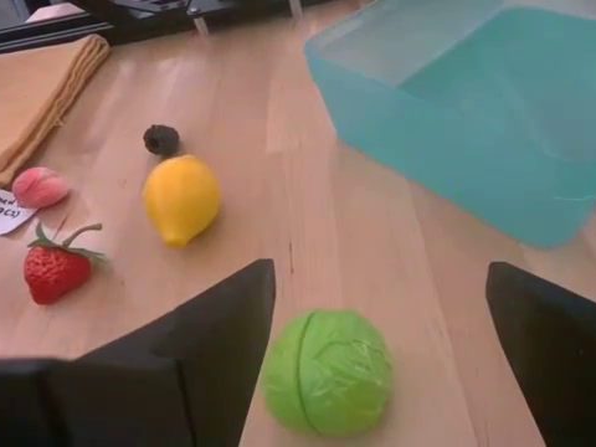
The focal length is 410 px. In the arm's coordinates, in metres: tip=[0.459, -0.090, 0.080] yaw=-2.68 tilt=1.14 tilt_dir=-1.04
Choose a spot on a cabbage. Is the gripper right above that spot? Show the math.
Cabbage: at (325, 370)
Where the gripper would land: (401, 406)
Offset right in the image ≈ -0.025 m
Offset up in the image ≈ 0.000 m
Image right, in the arm's axes = (cos(yaw), sin(yaw)) = (cos(-2.68), sin(-2.68)) = (-0.895, -0.445)
Image up, in the arm's axes = (-sin(yaw), cos(yaw)) = (0.445, -0.895)
Move = offset right × image right + offset up × image up = -0.025 × (-0.895, -0.445) + 0.000 × (0.445, -0.895) = (0.022, 0.011) m
Goal = tip + move = (0.459, -0.090) + (0.022, 0.011) = (0.481, -0.079) m
Distance to move = √(0.022² + 0.011²) = 0.025 m
Lined up (within 0.02 m)? 0.025 ≥ 0.02, so no
